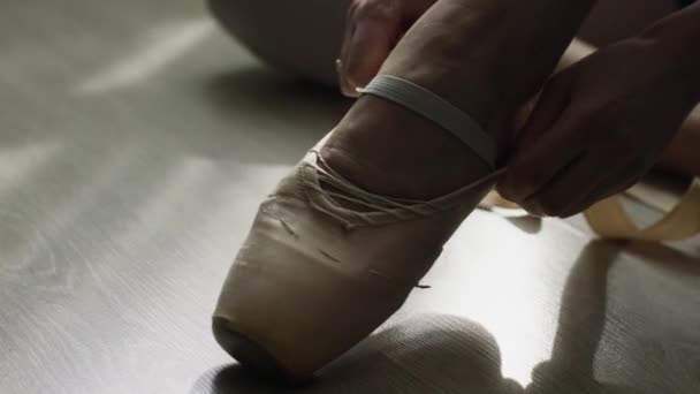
Q1. Using depth, how far is the elastic strap on ankle seen at (434, 113) from the ballet pointe shoe seen at (328, 267)? Use centimetres. Answer in JSON.
A1. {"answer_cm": 9.4}

Q2. Please estimate how far pixel (503, 96) lies from pixel (39, 186). Use centimetres. Answer in JSON.
A2. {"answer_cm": 33.1}

Q3. Tell me the distance from the viewpoint to the elastic strap on ankle. Use centimetres. Answer in JSON.
A3. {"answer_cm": 63.9}

Q4. Checking: how far is the ballet pointe shoe from my camera right now? Use centimetres. Answer in JSON.
A4. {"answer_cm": 61.0}

Q5. Tell me the distance from the viewpoint to pixel (512, 61). Use centimetres. Answer in JSON.
A5. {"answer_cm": 66.3}

